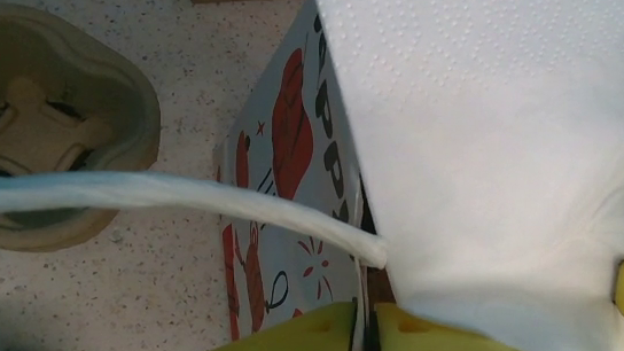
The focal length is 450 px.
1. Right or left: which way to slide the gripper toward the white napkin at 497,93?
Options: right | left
right
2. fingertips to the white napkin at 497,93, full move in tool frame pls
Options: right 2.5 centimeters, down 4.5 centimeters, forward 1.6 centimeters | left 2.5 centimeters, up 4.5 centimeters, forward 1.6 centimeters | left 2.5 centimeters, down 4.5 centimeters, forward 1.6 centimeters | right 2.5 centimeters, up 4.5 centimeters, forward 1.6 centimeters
right 2.5 centimeters, up 4.5 centimeters, forward 1.6 centimeters
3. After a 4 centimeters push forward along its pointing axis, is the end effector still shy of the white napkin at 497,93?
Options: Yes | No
No
